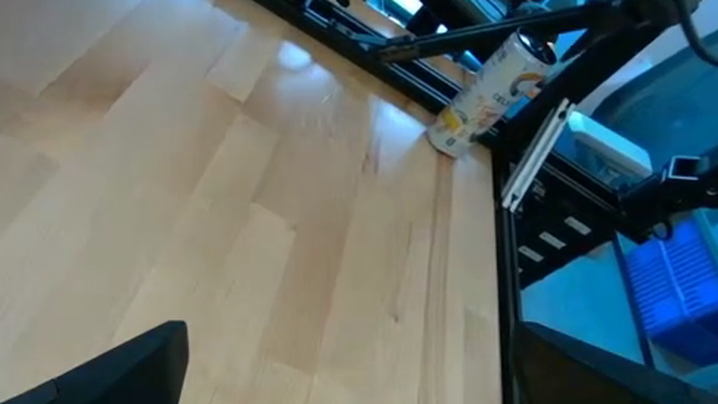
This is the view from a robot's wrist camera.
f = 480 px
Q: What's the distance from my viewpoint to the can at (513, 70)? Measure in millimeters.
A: 505 mm
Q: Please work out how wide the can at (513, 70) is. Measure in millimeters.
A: 48 mm
